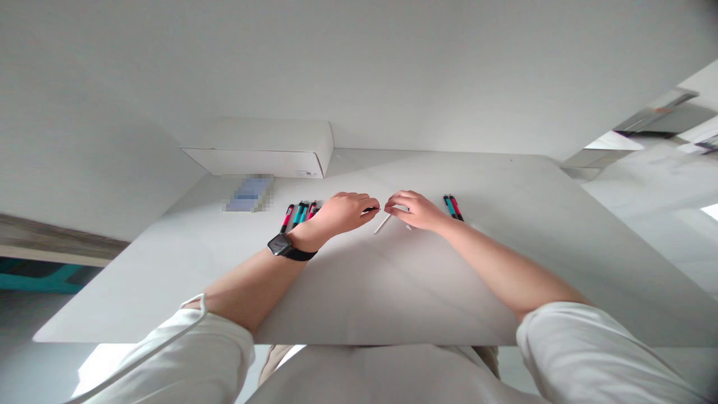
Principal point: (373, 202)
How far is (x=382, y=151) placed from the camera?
65.8 cm

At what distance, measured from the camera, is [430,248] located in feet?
1.264

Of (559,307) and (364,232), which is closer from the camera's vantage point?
(559,307)

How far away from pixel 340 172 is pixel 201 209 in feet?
1.300

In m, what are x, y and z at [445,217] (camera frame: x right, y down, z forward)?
(0.142, 0.039, 0.342)

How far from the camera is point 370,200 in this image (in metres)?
0.347

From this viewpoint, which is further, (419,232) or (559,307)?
(419,232)

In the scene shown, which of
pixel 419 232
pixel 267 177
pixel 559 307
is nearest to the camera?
pixel 559 307

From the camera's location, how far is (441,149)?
2.192 feet

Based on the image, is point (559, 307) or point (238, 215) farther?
point (238, 215)

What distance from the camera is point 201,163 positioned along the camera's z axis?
20.02 inches

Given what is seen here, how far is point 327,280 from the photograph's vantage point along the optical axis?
35.2cm

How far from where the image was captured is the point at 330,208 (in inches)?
12.69

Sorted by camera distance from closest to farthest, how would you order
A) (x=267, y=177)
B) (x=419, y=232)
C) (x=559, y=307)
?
(x=559, y=307) < (x=419, y=232) < (x=267, y=177)

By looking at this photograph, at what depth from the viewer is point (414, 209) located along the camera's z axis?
0.350 metres

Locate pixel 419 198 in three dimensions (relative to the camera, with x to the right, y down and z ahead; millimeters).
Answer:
(97, -11, 358)

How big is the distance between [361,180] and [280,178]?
10.01 inches

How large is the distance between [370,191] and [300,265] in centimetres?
31.5

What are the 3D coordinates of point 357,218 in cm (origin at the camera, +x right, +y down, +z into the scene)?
(-2.8, 3.9, 32.7)

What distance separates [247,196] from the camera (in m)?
0.473

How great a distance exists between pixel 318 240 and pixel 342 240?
4.82 inches

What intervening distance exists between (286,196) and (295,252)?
308 mm

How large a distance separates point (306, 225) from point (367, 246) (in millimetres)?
159
